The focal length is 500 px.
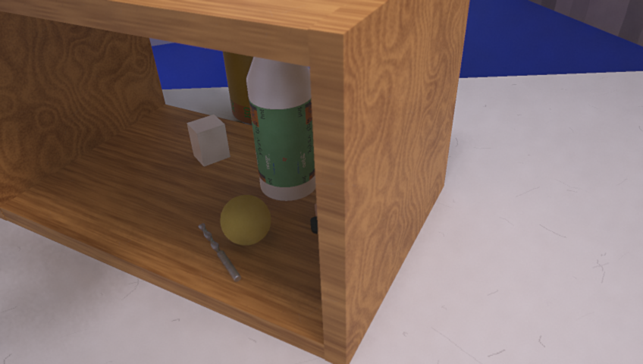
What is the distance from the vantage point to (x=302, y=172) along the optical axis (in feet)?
1.412

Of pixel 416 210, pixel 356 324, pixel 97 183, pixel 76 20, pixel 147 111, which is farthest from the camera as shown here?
pixel 147 111

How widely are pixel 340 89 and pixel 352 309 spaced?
5.89 inches

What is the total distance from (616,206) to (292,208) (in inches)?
11.44

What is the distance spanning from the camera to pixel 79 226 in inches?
16.73

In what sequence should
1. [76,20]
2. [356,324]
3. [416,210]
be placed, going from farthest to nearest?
[416,210] → [356,324] → [76,20]

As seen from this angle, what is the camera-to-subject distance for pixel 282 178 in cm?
42.9

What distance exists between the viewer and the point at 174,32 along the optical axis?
0.767 ft

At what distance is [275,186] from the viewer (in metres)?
0.436

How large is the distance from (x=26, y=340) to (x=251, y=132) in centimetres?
28.7

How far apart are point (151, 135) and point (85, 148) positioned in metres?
0.067

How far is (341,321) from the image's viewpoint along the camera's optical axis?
29.7 cm

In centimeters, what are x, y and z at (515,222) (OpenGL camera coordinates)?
(16.9, -3.5, -43.3)

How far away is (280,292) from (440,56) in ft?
0.655

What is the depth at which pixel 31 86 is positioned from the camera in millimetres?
449

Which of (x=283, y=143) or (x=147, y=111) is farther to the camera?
(x=147, y=111)

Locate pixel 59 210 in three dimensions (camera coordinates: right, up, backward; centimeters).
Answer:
(-23.4, -2.5, -44.4)

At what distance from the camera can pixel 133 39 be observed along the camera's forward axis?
537 mm

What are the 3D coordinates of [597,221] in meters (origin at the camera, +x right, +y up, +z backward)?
(0.239, -0.034, -0.431)

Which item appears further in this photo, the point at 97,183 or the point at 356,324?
the point at 97,183

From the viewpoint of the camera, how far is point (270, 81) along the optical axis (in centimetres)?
37.9

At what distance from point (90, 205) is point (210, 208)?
11.1cm

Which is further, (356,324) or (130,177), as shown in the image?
(130,177)
